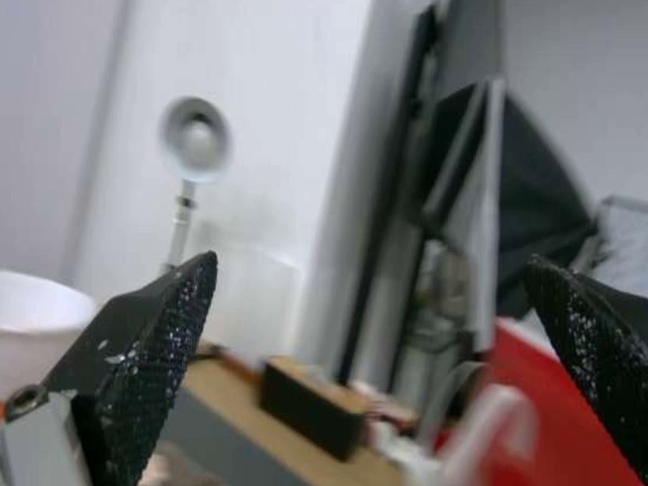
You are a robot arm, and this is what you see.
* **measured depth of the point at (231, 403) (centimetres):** 77.3
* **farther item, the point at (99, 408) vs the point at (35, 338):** point at (35, 338)
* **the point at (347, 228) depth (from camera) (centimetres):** 100.7
